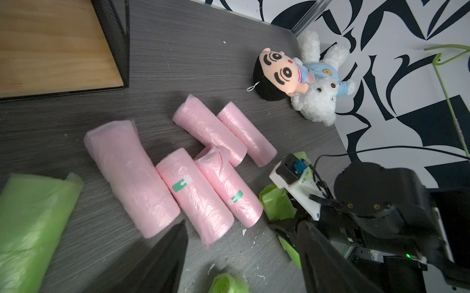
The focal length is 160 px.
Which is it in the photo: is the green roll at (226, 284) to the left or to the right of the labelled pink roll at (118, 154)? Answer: right
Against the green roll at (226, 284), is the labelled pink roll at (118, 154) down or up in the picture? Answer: up
